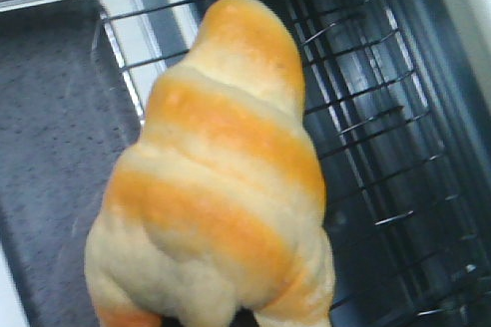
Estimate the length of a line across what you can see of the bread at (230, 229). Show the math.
True size ≈ 5.9 cm
Endpoints: (86, 244), (322, 220)
Size in pixels = √((322 - 86)² + (244 - 220)²) = 237 px
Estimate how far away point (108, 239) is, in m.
0.113
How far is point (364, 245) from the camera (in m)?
0.326
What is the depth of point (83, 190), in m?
0.278
